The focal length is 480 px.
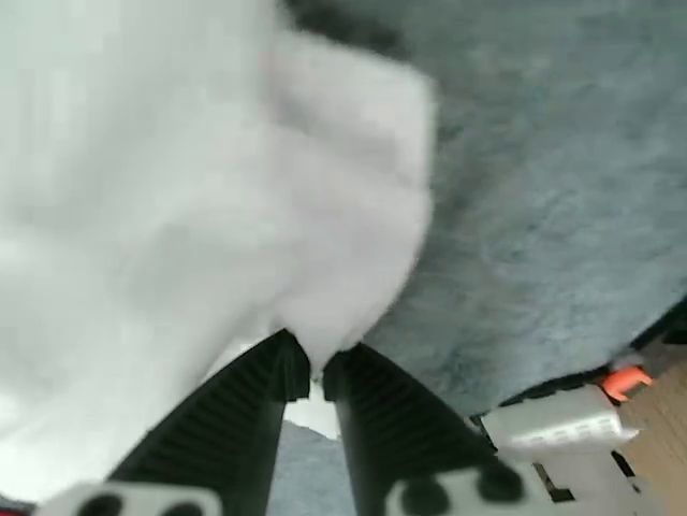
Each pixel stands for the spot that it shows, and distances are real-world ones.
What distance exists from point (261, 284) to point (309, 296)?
14mm

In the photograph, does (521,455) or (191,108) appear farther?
(521,455)

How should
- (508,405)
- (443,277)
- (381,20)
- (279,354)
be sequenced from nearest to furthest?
1. (381,20)
2. (279,354)
3. (443,277)
4. (508,405)

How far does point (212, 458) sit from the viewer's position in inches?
3.33

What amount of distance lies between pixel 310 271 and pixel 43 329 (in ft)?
0.221

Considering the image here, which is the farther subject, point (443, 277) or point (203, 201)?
point (443, 277)

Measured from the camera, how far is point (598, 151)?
130 millimetres

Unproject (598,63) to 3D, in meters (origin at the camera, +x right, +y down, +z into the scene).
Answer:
(0.059, -0.045, 0.112)

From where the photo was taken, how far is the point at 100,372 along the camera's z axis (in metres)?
0.132

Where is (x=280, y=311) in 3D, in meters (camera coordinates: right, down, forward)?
(-0.017, 0.014, 0.133)

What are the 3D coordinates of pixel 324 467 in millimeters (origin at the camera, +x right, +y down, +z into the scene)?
(-8, 93, 217)

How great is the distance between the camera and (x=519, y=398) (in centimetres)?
21.6

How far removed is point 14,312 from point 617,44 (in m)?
0.153

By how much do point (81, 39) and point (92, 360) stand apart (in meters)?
0.082

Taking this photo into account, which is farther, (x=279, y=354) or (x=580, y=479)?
(x=580, y=479)

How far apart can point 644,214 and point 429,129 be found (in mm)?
87

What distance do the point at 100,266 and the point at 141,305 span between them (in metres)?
0.015

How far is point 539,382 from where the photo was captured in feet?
0.696

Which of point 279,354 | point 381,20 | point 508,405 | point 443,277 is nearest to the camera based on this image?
point 381,20

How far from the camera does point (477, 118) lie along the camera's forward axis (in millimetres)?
115

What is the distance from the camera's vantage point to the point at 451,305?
16.1 cm

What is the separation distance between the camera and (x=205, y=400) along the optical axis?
0.098 m

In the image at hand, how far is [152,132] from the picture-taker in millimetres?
97
